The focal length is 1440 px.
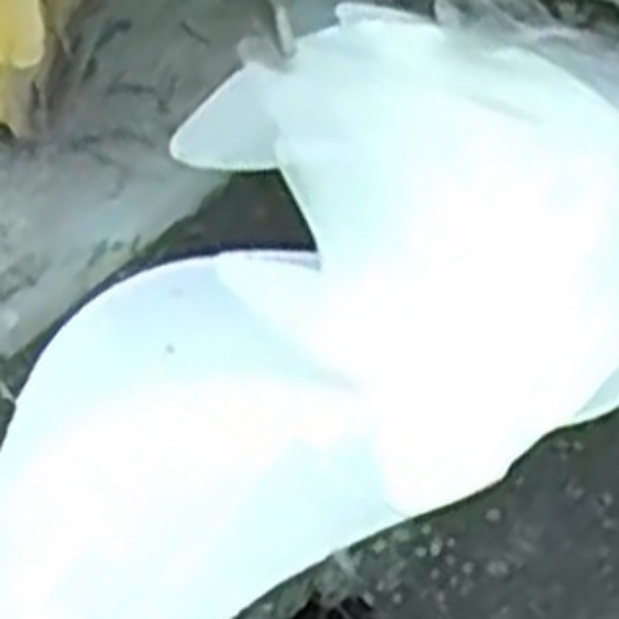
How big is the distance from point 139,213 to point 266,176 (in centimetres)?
4.5

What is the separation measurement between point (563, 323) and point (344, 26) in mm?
152

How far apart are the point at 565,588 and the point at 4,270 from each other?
17.7cm

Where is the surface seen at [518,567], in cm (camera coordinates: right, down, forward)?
(5.3, 6.5, 36.0)

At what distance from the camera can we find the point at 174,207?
1.460 feet

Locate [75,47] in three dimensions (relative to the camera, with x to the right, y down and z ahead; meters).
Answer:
(-0.077, -0.086, 0.481)

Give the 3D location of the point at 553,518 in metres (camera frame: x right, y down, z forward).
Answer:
(0.064, 0.055, 0.374)

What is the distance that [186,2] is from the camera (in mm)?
523

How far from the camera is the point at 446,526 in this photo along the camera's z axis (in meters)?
0.369

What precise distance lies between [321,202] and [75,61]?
0.098 metres

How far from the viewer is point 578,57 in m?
0.483

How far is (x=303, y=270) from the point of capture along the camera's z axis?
43.2cm

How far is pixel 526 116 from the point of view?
0.482m

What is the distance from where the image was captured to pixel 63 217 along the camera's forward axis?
43.0 centimetres

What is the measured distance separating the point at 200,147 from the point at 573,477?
0.161 m

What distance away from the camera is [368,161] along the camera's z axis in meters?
0.462

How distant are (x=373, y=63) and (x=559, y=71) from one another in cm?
6.4

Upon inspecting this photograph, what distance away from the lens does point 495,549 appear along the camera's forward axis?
0.364 meters
